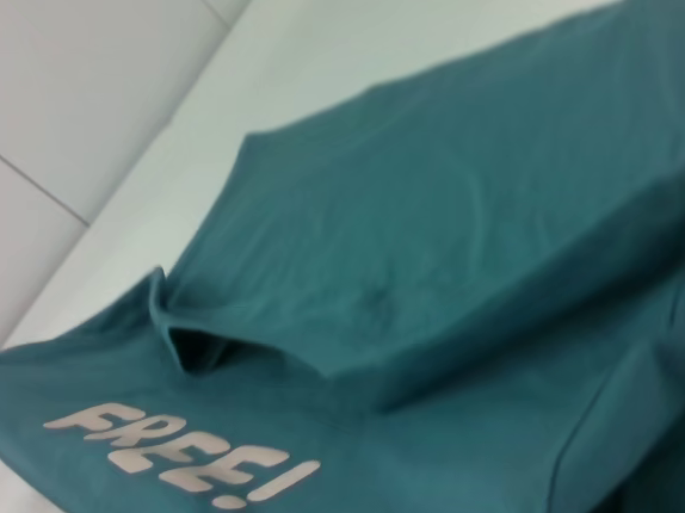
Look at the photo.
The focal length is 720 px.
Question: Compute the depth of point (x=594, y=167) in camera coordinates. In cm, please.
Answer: 37.1 centimeters

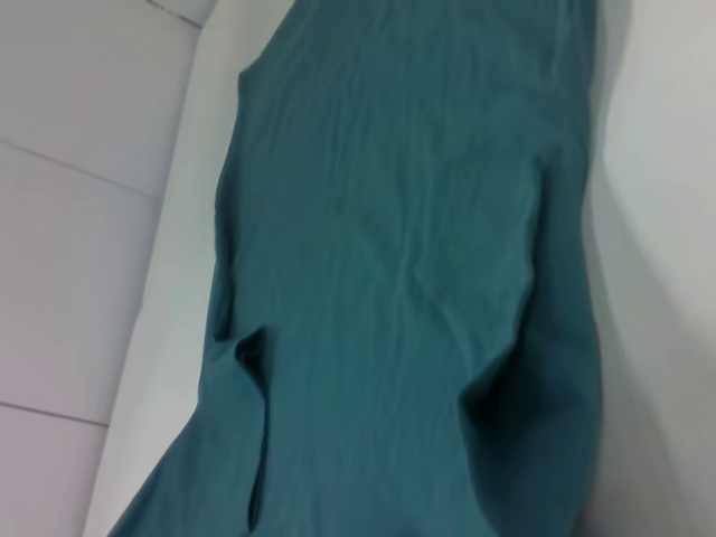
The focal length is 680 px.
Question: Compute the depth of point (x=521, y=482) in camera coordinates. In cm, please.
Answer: 29.2 centimeters

